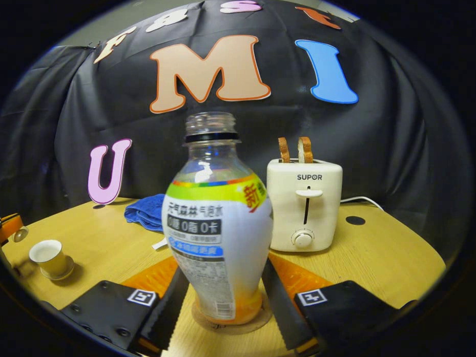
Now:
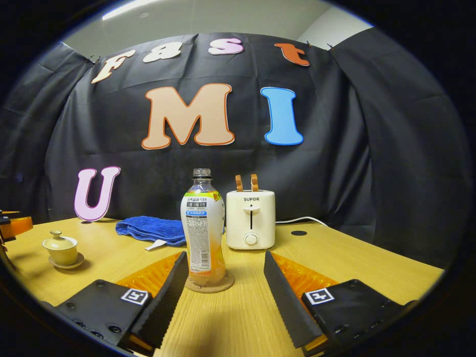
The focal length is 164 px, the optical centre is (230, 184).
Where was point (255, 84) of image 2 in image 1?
[287, 36]
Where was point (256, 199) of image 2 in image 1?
[317, 177]
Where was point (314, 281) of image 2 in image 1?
on the gripper
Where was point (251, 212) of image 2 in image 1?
[308, 199]
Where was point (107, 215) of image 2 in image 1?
[121, 195]
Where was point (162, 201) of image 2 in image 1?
hidden
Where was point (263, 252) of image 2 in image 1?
[315, 255]
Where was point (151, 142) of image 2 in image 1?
[162, 104]
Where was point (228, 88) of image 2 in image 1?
[253, 39]
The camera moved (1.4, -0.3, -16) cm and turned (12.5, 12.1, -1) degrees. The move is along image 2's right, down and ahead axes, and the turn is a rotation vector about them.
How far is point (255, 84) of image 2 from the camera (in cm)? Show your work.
In image 1: (287, 36)
Lens distortion: too large to triangulate
Depth ≈ 62.4 cm
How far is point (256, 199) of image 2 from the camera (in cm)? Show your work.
In image 1: (317, 177)
Lens distortion: too large to triangulate
Depth ≈ 39.3 cm
